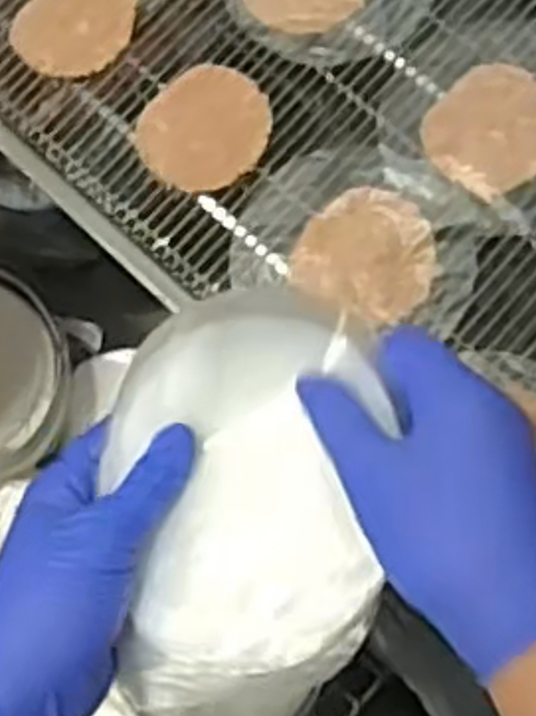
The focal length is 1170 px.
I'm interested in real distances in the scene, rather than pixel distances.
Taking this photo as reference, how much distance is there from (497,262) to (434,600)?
0.225m

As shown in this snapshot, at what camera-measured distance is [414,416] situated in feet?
1.527

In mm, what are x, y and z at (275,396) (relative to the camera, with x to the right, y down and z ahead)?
(3, 15, 486)

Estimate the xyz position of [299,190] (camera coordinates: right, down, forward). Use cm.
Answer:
(1.7, -8.8, 61.6)

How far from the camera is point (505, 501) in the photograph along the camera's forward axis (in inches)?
17.74

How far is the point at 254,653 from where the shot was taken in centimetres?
46.4

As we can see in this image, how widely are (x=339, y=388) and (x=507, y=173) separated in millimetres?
197

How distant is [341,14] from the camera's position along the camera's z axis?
0.633 meters

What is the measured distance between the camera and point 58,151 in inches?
24.49

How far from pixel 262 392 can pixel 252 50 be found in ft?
0.754

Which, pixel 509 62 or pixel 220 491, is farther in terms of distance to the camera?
pixel 509 62

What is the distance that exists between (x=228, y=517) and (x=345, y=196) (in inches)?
7.95

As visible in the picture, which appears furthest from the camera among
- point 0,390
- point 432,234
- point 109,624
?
point 0,390

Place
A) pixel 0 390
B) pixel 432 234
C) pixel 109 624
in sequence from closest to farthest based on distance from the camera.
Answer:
pixel 109 624 → pixel 432 234 → pixel 0 390

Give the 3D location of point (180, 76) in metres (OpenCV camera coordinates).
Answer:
(-0.046, -0.152, 0.617)

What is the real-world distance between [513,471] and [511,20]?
28.9cm

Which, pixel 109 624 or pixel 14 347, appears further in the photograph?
pixel 14 347

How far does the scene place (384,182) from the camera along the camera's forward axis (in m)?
0.611

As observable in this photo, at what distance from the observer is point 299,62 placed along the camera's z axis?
62.8cm

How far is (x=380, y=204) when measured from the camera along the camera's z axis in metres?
0.608

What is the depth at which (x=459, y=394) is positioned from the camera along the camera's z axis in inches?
18.46

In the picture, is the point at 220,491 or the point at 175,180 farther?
the point at 175,180

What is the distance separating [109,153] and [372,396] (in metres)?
0.232
